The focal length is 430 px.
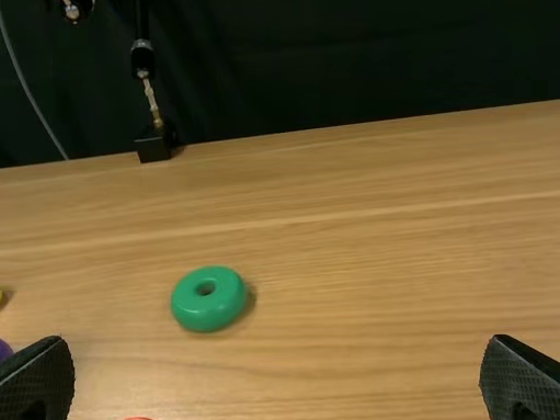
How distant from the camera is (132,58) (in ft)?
1.90

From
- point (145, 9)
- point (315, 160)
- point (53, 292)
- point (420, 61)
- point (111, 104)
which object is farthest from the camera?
point (111, 104)

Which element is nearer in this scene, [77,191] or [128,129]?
[77,191]

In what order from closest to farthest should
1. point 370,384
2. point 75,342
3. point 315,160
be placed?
point 370,384
point 75,342
point 315,160

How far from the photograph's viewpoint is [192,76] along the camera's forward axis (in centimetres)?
68.8

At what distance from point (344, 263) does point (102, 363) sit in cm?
19.9

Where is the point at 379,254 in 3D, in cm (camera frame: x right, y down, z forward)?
(8.3, 3.8, 35.8)

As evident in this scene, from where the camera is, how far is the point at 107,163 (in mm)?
615

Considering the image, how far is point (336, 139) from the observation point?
0.57 metres

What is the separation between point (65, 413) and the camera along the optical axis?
0.09m

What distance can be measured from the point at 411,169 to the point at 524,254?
0.17m

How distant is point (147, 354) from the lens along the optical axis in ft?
0.99

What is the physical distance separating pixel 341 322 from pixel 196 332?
0.11m

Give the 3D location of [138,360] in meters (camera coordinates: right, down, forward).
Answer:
(-0.100, 0.106, 0.299)

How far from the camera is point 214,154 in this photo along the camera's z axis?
0.59 meters

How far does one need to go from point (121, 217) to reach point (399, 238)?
303 millimetres

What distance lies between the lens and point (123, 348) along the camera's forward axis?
311 mm

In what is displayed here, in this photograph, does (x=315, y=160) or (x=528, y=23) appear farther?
(x=528, y=23)

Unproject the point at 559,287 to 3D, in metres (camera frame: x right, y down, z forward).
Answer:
(0.196, 0.055, 0.298)

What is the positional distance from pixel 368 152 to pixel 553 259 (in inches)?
9.74

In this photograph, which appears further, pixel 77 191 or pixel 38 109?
pixel 38 109

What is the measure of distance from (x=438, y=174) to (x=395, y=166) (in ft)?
0.16

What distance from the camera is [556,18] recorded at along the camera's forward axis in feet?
2.00
